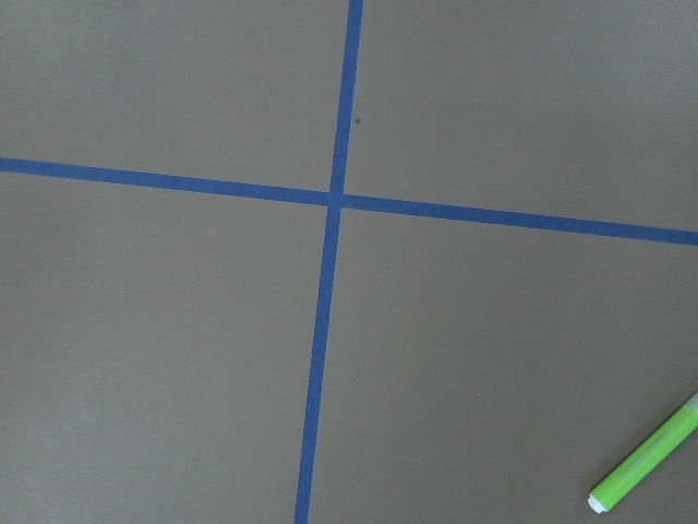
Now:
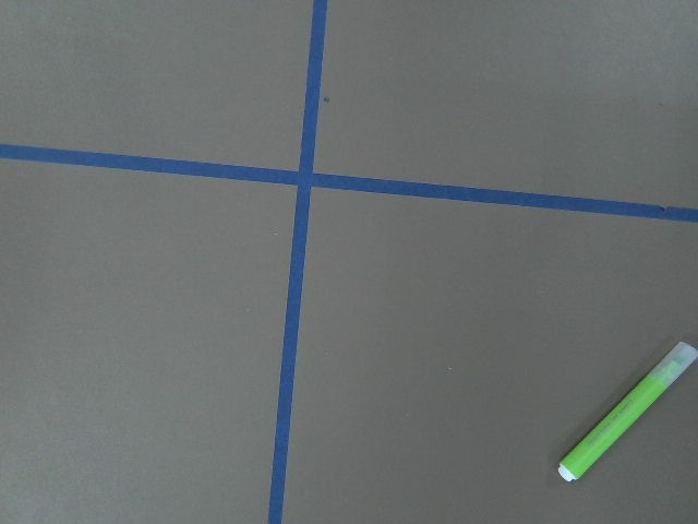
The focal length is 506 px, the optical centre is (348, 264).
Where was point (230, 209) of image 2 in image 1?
[260, 228]
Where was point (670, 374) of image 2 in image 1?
out of view
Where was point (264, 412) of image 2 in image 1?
[290, 432]
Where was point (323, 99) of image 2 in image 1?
[355, 120]
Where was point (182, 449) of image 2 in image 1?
[208, 466]
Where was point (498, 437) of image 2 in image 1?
[527, 465]
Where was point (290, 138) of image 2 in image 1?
[321, 158]
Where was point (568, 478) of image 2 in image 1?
[598, 510]
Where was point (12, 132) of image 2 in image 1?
[49, 150]
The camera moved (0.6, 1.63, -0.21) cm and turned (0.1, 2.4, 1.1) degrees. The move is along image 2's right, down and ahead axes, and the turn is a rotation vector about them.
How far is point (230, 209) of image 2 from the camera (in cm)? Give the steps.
Same point in image 1: (260, 228)
Lens distortion: small
With the camera's turn undone = (260, 228) rotated by (-0.1, -2.4, -1.1) degrees = (237, 231)
Parallax in y = 231 - 209 = 22 px
Pixels from centre = 231 - 264 = -33 px
Depth = (focal length × move down - pixels from centre × move ahead) / parallax = (506 × 1.63 - (-33) × (-0.21)) / 22 = (824.78 - 6.93) / 22 = 817.85 / 22 = 37.2 cm
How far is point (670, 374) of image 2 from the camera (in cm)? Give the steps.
Same point in image 1: out of view, so can't triangulate
Depth by eye ≈ 37.0 cm
